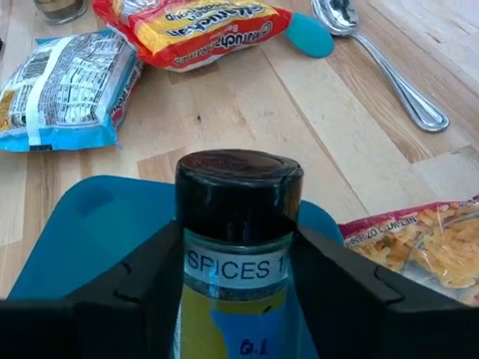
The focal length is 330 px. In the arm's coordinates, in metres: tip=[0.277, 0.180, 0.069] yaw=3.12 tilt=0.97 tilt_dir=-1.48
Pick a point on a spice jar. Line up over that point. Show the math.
Spice jar: pixel (239, 224)
Where the gripper would land: (240, 236)
Error right in the picture: about 0.001 m
Error up in the picture: about -0.006 m (measured parallel to the ground, though from here the point appears above the landing spot)
Picture right, in the arm's axes = (cos(yaw), sin(yaw)) = (cos(3.12), sin(3.12)) = (-1.000, 0.022)
Picture up, in the arm's axes = (-sin(yaw), cos(yaw)) = (-0.022, -1.000)
Move = error right * picture right + error up * picture up = 0.001 * (-1.000, 0.022) + (-0.006) * (-0.022, -1.000) = (-0.001, 0.006) m
New position = tip + move = (0.277, 0.180) + (-0.001, 0.006) = (0.276, 0.186) m
Length of the move = sqrt((-0.001)^2 + 0.006^2) = 0.006 m
Lined up before moving (within 0.02 m)? 0.006 < 0.02, so yes
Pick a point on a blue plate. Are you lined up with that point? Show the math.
Blue plate: pixel (89, 224)
Where the gripper would land: (240, 236)
Error right in the picture: about -0.104 m
Error up in the picture: about 0.051 m
Picture right, in the arm's axes = (cos(yaw), sin(yaw)) = (cos(3.12), sin(3.12)) = (-1.000, 0.022)
Picture up, in the arm's axes = (-sin(yaw), cos(yaw)) = (-0.022, -1.000)
Move = error right * picture right + error up * picture up = -0.104 * (-1.000, 0.022) + 0.051 * (-0.022, -1.000) = (0.103, -0.053) m
New position = tip + move = (0.277, 0.180) + (0.103, -0.053) = (0.380, 0.127) m
Length of the move = sqrt(0.103^2 + (-0.053)^2) = 0.116 m
Lined up (within 0.02 m)? 0.116 >= 0.02, so no
